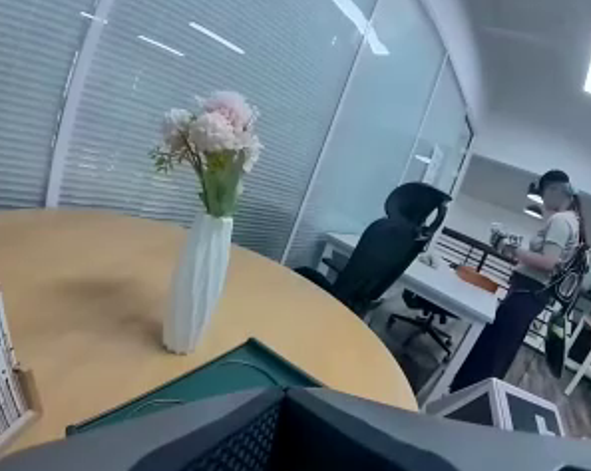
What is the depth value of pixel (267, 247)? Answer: Pixel (267, 247) sits about 60.3 in away.
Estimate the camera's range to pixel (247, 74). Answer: It's 40.8 in away.
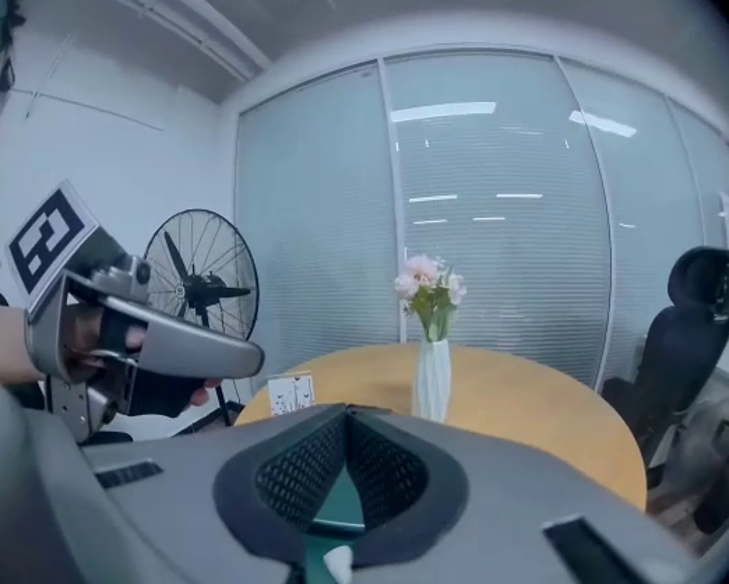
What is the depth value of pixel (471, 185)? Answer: Pixel (471, 185) sits about 35.6 in away.
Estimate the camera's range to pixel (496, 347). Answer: It's 36.7 in away.
